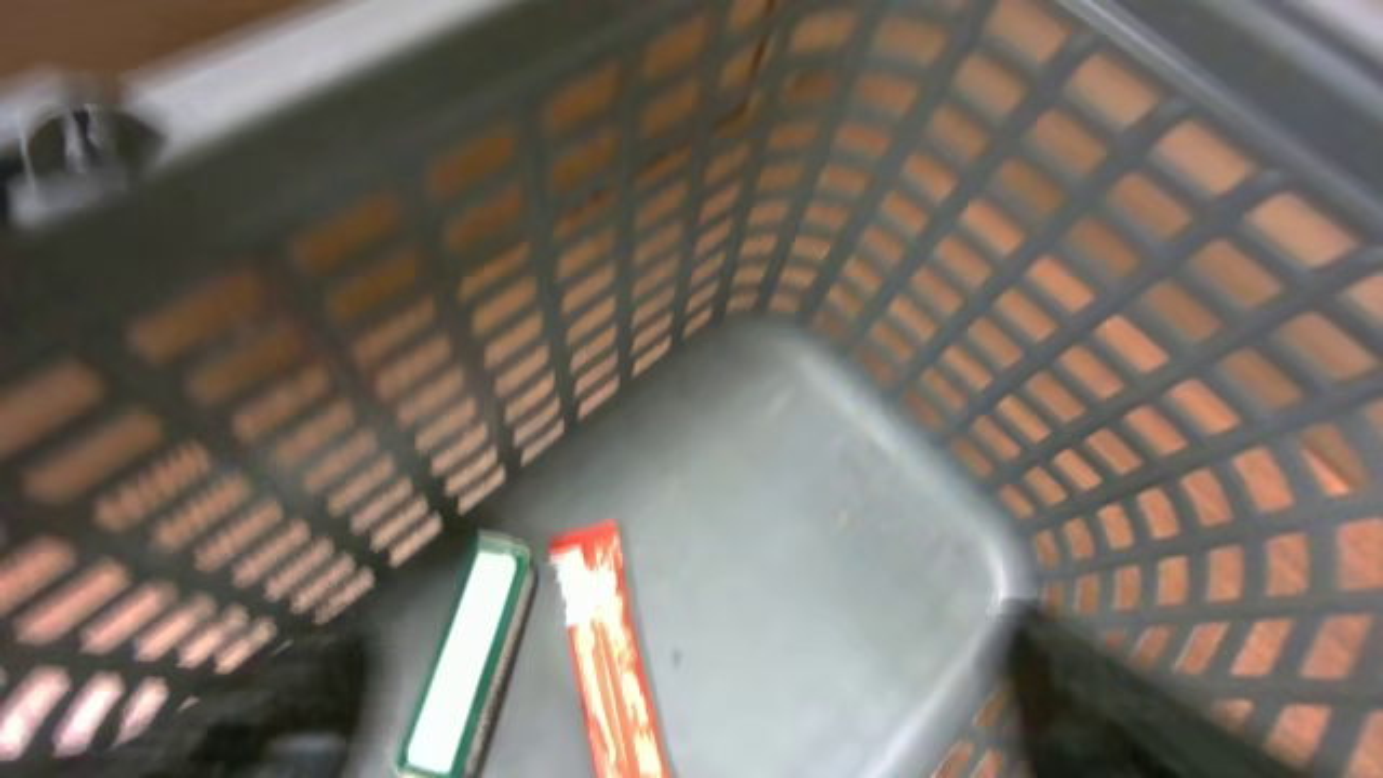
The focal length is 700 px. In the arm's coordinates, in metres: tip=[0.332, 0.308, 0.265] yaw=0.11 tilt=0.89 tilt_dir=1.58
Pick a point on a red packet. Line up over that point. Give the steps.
Red packet: pixel (588, 554)
Spot straight below the gripper: (619, 691)
Offset right in the image ≈ -0.018 m
Offset up in the image ≈ 0.062 m
Image right, in the arm's axes = (cos(yaw), sin(yaw)) = (cos(0.11), sin(0.11)) = (0.994, 0.110)
Image up, in the arm's axes = (-sin(yaw), cos(yaw)) = (-0.110, 0.994)
Move = offset right * image right + offset up * image up = -0.018 * (0.994, 0.110) + 0.062 * (-0.110, 0.994) = (-0.025, 0.060) m
Target = tip + move = (0.332, 0.308) + (-0.025, 0.060) = (0.307, 0.368) m
Distance to move = sqrt((-0.025)^2 + 0.060^2) = 0.065 m
Lined up before moving (within 0.02 m)? 0.065 >= 0.02, so no
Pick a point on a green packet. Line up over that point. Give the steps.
Green packet: pixel (459, 701)
Spot straight below the gripper: (619, 691)
Offset right in the image ≈ -0.067 m
Offset up in the image ≈ -0.006 m
Image right, in the arm's axes = (cos(yaw), sin(yaw)) = (cos(0.11), sin(0.11)) = (0.994, 0.110)
Image up, in the arm's axes = (-sin(yaw), cos(yaw)) = (-0.110, 0.994)
Move = offset right * image right + offset up * image up = -0.067 * (0.994, 0.110) + (-0.006) * (-0.110, 0.994) = (-0.066, -0.013) m
Target = tip + move = (0.332, 0.308) + (-0.066, -0.013) = (0.266, 0.295) m
Distance to move = sqrt((-0.066)^2 + (-0.013)^2) = 0.067 m
Lined up before moving (within 0.02 m)? 0.067 >= 0.02, so no
